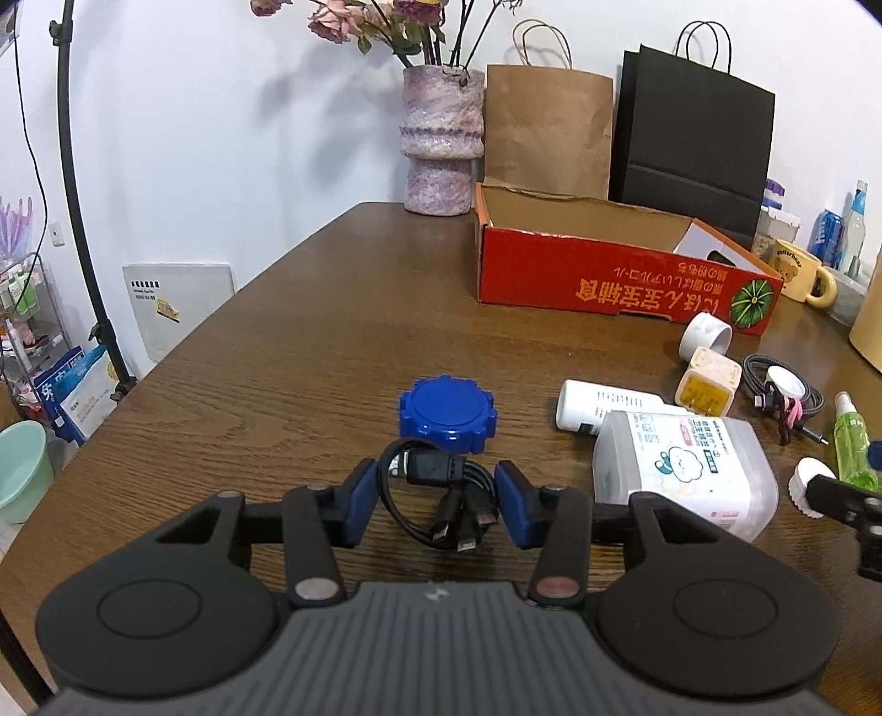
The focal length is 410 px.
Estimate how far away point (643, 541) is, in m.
0.072
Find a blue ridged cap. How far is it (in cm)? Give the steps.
Position in the image: (445, 411)
Endpoints: (399, 404), (496, 422)
Apparent span = sqrt((496 - 399)^2 + (422 - 404)^2) = 99 px
Physical span: about 5.2 cm
Depth = focal length * physical span / apparent span = 410 * 5.2 / 99 = 21.5 cm
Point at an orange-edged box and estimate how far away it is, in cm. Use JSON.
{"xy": [571, 254], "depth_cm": 31.6}
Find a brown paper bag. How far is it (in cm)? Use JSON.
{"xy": [549, 118], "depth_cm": 52.7}
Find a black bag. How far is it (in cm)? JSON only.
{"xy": [693, 128], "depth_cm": 44.4}
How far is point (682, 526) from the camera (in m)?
0.079
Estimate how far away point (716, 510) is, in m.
0.133
